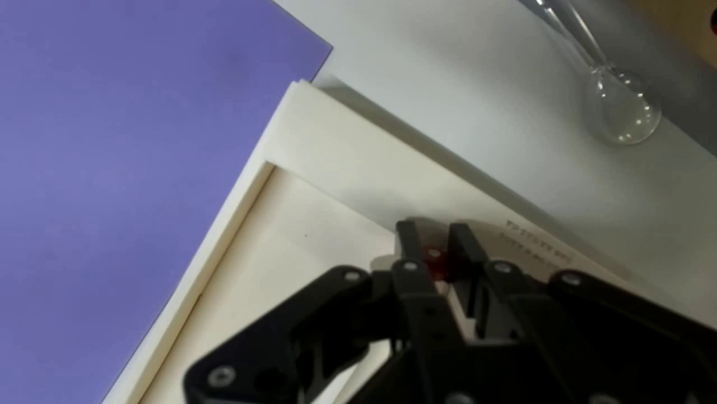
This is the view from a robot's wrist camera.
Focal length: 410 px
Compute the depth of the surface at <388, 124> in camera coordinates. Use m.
Roughly 0.196 m.
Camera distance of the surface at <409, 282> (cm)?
11.9 cm from the camera.
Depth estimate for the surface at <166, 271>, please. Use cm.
Looks like 21.0 cm.
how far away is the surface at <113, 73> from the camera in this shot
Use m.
Approximately 0.190 m.
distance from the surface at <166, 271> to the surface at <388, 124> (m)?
Roughly 0.134 m in a straight line.
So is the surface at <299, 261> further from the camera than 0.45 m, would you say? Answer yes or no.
no
